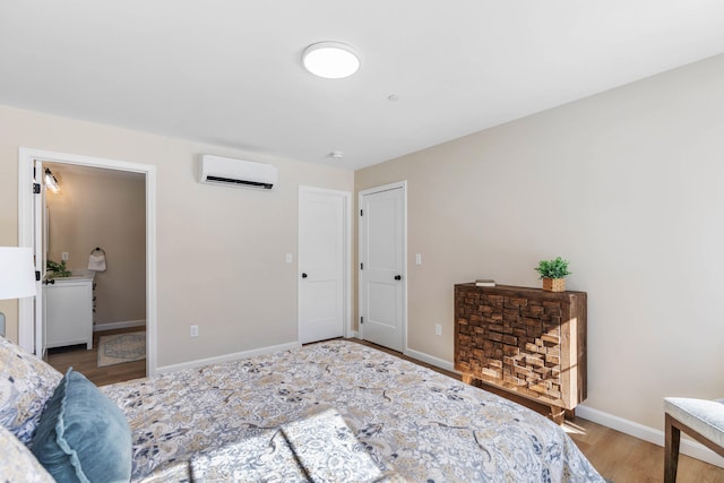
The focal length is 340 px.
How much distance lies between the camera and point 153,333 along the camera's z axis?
3.26 metres

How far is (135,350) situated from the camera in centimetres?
416

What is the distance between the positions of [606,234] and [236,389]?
2.57 meters

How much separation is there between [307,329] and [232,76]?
3076 millimetres

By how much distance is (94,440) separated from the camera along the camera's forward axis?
0.87m

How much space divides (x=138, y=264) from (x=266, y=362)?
4765mm

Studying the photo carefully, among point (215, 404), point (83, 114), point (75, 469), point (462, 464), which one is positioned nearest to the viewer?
point (75, 469)

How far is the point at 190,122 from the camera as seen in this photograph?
2979 millimetres

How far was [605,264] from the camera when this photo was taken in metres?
2.39

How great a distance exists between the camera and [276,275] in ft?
13.4

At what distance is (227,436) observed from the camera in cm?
119

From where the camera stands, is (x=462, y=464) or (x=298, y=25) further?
(x=298, y=25)

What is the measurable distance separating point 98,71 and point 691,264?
3.87m

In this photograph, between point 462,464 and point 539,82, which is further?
point 539,82

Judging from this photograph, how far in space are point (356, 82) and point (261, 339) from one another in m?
3.00

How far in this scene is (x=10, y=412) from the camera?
90 centimetres

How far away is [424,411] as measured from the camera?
136cm

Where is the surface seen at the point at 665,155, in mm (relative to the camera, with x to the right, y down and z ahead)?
(1929, -546, 2139)

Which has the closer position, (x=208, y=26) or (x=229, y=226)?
(x=208, y=26)

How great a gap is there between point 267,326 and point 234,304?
1.57 ft

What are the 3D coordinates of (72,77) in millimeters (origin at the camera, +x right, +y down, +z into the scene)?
(-1900, -1078, 2213)

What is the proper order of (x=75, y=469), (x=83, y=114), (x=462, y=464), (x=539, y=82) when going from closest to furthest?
(x=75, y=469) → (x=462, y=464) → (x=539, y=82) → (x=83, y=114)

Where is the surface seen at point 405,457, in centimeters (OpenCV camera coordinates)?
(14, 68, 105)
